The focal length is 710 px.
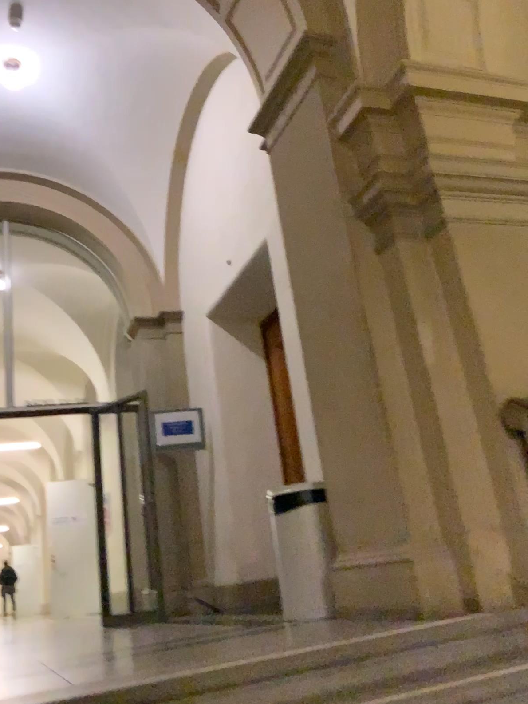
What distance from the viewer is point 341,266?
370 centimetres

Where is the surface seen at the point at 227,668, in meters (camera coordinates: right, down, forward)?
(-0.12, 1.07, 2.46)

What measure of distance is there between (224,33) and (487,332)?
2.81m

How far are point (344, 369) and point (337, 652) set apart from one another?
1.45 metres

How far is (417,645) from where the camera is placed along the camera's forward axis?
2796mm

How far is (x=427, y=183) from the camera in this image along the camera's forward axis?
3.45m

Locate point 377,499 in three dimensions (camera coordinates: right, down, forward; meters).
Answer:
(0.54, 0.70, 3.41)

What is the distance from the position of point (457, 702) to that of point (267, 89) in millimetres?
3478

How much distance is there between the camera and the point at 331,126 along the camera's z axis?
382 cm

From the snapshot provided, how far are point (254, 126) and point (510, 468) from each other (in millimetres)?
2707

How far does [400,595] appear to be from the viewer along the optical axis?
3185 mm

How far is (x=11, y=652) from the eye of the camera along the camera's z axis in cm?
303

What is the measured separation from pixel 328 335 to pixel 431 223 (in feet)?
2.67

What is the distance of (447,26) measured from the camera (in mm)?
3820

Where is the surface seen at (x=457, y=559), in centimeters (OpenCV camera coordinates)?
(83, 88, 309)

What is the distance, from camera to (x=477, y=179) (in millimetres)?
3502

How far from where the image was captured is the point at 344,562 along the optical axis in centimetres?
366

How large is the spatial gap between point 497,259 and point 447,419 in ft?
2.72
